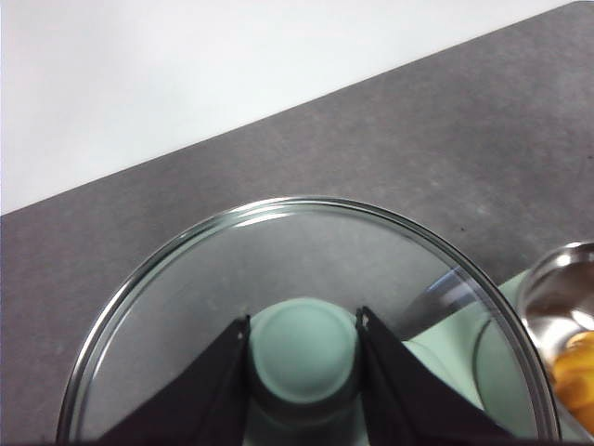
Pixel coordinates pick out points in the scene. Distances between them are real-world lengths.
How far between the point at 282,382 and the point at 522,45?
0.78 m

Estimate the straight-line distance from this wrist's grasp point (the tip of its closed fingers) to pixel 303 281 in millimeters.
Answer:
60

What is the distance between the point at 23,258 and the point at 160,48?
0.904 ft

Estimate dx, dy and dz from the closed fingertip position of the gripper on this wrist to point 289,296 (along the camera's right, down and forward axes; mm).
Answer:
(-7, 2, 57)

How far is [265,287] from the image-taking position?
0.17 m

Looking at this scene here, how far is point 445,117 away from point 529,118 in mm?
116

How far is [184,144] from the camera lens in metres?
0.56

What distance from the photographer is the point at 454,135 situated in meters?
0.57

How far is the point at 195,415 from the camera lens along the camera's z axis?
7.5 cm

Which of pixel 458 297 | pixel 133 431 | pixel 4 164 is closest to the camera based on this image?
pixel 133 431

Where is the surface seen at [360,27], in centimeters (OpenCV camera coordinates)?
(7.6, -26.6, 57.4)

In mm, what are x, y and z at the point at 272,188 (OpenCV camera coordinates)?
(-40, -45, 531)

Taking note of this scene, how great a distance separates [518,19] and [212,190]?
24.49 inches

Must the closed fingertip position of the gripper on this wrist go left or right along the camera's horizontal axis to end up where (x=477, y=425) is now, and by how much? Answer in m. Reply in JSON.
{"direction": "right", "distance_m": 0.027}

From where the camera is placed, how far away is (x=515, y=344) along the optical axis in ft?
0.48

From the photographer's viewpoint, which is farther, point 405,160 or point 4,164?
point 405,160

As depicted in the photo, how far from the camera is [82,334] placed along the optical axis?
41.7 centimetres

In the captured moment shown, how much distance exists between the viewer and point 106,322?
0.490ft

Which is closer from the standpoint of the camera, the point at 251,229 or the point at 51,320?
the point at 251,229

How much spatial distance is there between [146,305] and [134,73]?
0.38 meters

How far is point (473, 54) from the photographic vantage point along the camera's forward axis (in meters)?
0.69

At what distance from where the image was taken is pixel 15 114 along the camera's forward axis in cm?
42.2

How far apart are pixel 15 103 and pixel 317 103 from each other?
0.37m

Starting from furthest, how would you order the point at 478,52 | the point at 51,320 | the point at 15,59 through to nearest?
the point at 478,52 → the point at 51,320 → the point at 15,59

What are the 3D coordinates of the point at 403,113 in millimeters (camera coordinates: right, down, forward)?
(141, -156, 602)

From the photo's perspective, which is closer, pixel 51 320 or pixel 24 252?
pixel 51 320

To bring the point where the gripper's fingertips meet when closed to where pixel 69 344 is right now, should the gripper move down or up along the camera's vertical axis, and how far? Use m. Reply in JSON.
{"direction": "down", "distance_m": 0.087}
